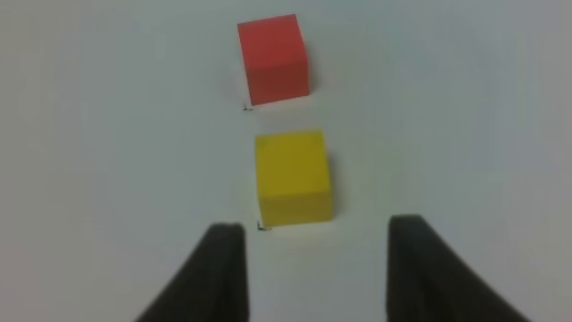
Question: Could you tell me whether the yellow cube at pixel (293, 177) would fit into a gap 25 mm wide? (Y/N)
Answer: N.

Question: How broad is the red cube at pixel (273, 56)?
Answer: Approx. 40 mm.

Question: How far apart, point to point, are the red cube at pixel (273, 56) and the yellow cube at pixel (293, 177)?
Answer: Approx. 89 mm.

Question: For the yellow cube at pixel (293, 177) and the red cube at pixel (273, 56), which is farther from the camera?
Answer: The red cube.

